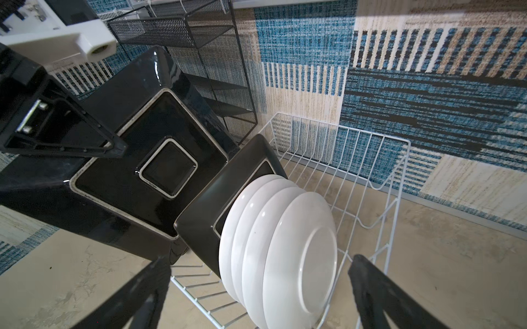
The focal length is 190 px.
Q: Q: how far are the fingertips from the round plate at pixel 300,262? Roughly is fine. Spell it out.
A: Fifteen centimetres.
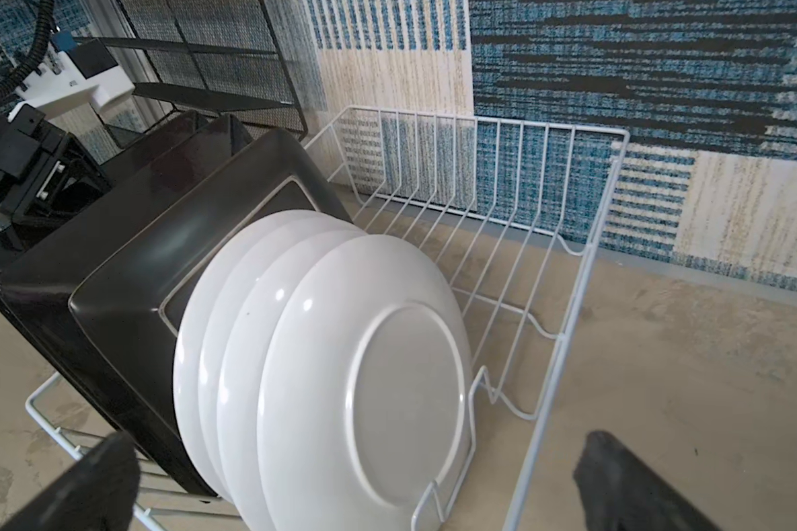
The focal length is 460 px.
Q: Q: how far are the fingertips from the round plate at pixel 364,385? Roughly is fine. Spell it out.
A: Seventeen centimetres.
